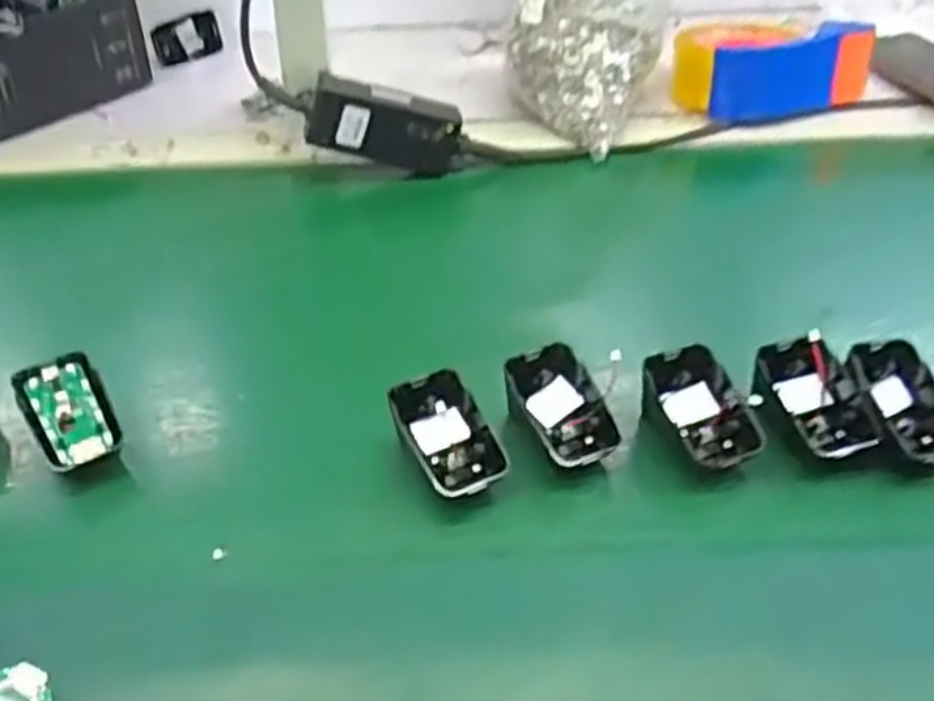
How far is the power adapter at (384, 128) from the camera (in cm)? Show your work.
Edges: (310, 106), (460, 147)
Physical size ≈ 11.9 cm
Apparent size = √((460 − 310)² + (147 − 106)²) = 156 px
Focal length ≈ 900 px
Distance = focal length × physical size / apparent size = 900 × 11.9 / 156 = 68.7 cm
